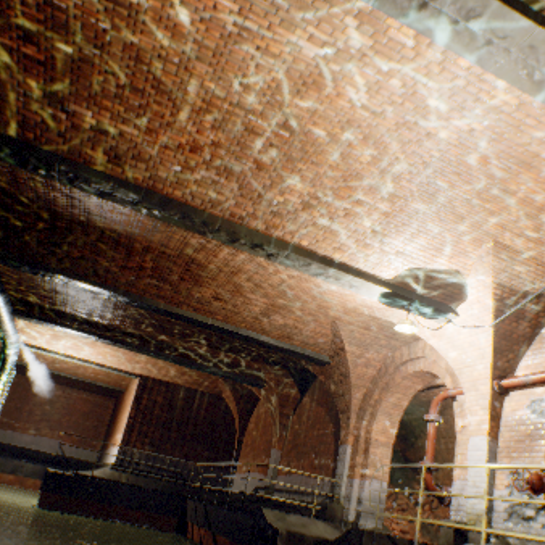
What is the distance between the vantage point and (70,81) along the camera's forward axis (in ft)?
22.1

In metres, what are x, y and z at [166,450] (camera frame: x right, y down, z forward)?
(-4.39, 7.50, 20.90)

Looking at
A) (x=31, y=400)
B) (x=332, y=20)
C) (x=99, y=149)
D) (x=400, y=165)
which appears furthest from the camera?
(x=31, y=400)

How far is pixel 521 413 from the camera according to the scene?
8.79 metres

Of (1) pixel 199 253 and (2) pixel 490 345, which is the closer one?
(2) pixel 490 345

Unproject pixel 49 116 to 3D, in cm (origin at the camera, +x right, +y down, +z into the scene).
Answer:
(-302, -206, 724)

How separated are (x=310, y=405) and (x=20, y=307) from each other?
31.9ft

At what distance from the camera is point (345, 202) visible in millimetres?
7826

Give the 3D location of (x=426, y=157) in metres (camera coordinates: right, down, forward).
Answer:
(1.95, -1.42, 6.68)

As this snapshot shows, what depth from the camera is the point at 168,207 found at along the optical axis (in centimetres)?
818

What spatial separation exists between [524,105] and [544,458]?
5.71m

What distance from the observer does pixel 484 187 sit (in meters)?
6.97

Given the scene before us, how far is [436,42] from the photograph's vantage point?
4684mm

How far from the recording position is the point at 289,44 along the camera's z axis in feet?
18.0

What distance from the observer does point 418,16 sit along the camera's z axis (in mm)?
4509

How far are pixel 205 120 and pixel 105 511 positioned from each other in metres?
15.5

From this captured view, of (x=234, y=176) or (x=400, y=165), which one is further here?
(x=234, y=176)

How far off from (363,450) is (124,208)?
854 cm

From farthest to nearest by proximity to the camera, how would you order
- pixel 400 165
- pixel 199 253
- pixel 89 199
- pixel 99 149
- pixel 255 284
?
1. pixel 255 284
2. pixel 199 253
3. pixel 89 199
4. pixel 99 149
5. pixel 400 165

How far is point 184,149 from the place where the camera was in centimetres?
740

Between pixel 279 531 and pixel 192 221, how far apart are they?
6.84 m

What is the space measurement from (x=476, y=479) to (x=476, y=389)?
164 centimetres

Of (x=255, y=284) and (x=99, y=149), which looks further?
(x=255, y=284)
